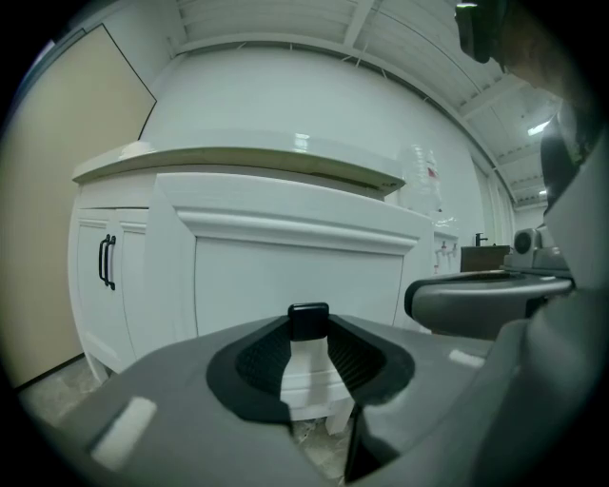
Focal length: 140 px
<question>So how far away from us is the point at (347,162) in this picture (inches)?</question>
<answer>The camera is 9.0 inches from the point at (347,162).</answer>
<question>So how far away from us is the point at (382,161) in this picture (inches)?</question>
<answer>The camera is 9.6 inches from the point at (382,161).</answer>
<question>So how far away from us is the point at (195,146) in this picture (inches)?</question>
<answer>The camera is 7.2 inches from the point at (195,146).</answer>
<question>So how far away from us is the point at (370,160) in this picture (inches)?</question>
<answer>The camera is 9.3 inches from the point at (370,160).</answer>
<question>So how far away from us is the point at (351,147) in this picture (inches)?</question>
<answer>The camera is 9.1 inches from the point at (351,147).</answer>
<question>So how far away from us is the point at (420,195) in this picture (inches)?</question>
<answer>The camera is 26.6 inches from the point at (420,195).</answer>
